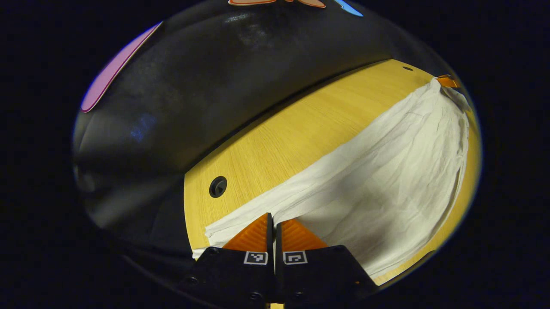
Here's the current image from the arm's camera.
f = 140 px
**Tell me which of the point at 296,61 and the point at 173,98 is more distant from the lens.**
The point at 296,61

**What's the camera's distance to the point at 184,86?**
23.4 centimeters

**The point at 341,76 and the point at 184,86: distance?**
52.6 centimeters

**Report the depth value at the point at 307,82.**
37.3 centimeters

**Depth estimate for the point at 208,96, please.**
29.2 centimeters

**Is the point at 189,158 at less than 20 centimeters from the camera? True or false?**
False

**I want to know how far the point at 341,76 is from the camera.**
39.7 centimeters

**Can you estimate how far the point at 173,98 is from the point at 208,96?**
9.5 centimeters

